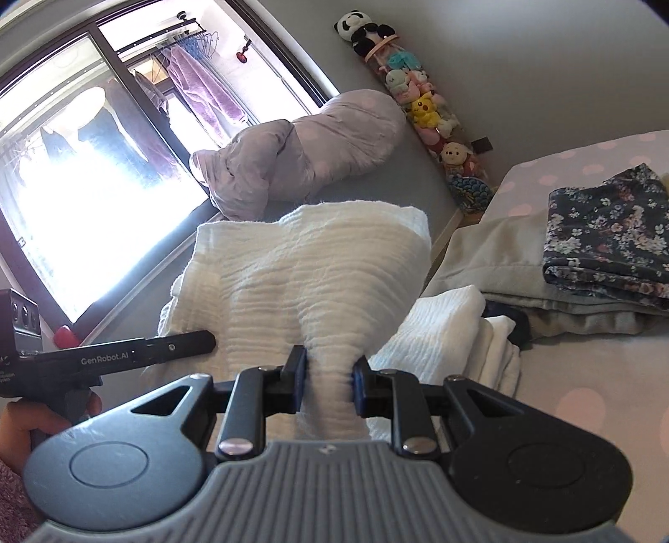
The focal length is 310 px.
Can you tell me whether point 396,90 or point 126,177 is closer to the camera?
Point 126,177 is closer.
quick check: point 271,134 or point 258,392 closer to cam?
Point 258,392.
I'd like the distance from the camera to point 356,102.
It's roughly 140.7 centimeters from the lens.
